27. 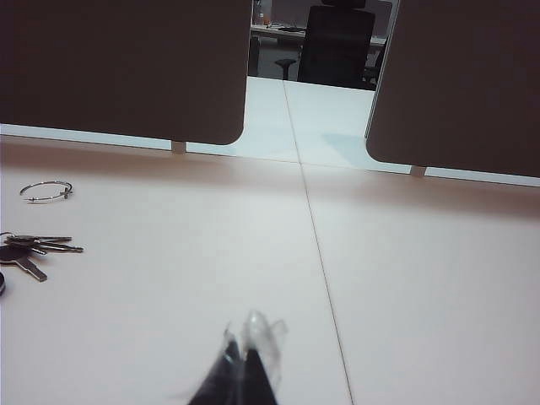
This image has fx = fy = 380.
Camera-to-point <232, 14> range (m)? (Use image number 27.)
0.515 meters

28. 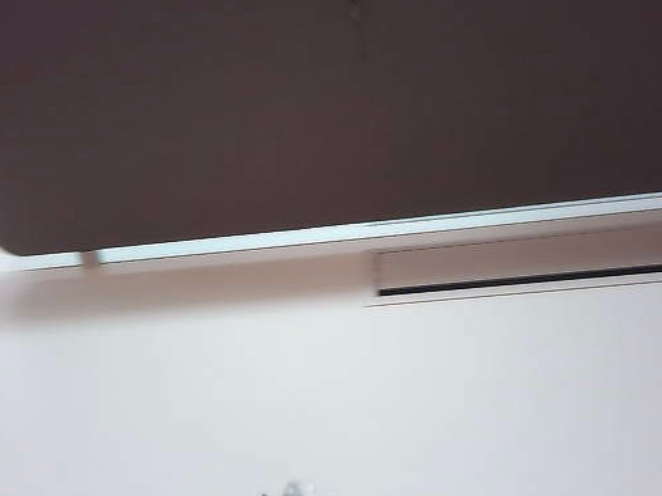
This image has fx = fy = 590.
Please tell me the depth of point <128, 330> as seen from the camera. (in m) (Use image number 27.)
0.295 meters

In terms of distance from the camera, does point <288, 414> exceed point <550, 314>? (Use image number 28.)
nope

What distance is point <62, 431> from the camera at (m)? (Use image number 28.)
0.396 meters

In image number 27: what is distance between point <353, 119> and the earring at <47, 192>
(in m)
0.687 meters

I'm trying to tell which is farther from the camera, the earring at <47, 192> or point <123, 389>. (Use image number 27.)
the earring at <47, 192>

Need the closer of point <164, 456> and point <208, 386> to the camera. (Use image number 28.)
point <164, 456>

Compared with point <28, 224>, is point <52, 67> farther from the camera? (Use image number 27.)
yep

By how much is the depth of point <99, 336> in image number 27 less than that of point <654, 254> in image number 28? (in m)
0.234 meters

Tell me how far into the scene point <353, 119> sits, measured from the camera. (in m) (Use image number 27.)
0.933 meters

